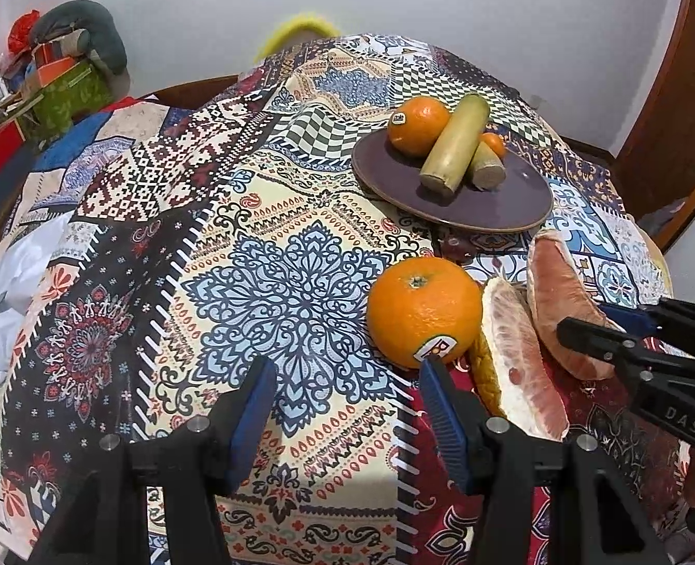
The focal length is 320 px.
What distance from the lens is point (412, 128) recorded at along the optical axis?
262mm

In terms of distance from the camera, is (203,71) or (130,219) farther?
(203,71)

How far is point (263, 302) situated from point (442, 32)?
1.54 meters

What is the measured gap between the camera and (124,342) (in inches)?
5.97

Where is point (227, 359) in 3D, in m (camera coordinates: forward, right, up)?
(0.154, -0.062, -0.040)

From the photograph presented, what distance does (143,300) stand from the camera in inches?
6.55

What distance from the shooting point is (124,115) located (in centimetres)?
64.5

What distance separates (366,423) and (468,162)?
0.22 m

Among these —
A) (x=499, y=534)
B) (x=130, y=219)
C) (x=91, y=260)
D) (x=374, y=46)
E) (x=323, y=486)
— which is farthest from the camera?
(x=374, y=46)

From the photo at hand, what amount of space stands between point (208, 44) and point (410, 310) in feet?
5.01

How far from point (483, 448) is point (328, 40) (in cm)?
71.4

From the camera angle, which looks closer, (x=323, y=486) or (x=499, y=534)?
(x=499, y=534)

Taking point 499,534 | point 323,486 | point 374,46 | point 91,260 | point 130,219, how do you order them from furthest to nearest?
point 374,46 → point 130,219 → point 91,260 → point 323,486 → point 499,534

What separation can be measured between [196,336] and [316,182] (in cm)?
16.4

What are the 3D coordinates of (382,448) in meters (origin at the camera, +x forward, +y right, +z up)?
(0.134, 0.016, -0.077)

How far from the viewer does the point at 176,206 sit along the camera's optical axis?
23.0 cm

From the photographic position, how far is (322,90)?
38.6 cm

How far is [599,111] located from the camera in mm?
1327

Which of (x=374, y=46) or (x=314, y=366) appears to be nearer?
(x=314, y=366)

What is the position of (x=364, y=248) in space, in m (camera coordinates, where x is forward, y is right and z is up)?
(0.217, 0.012, 0.023)

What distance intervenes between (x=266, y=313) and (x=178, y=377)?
0.06 m

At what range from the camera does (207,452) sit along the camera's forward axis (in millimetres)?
67

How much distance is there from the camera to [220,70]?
115.0cm
